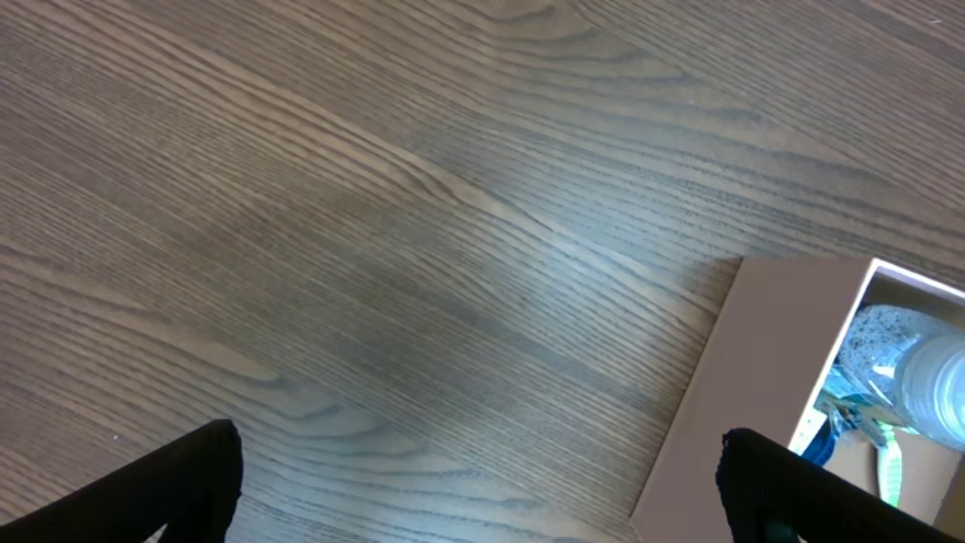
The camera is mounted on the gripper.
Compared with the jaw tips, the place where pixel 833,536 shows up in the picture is lower.
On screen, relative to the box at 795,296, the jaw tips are lower.
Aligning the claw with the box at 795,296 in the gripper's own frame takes 15.5 centimeters to the right and 4.5 centimeters down.
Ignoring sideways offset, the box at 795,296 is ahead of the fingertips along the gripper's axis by 14.2 centimeters.
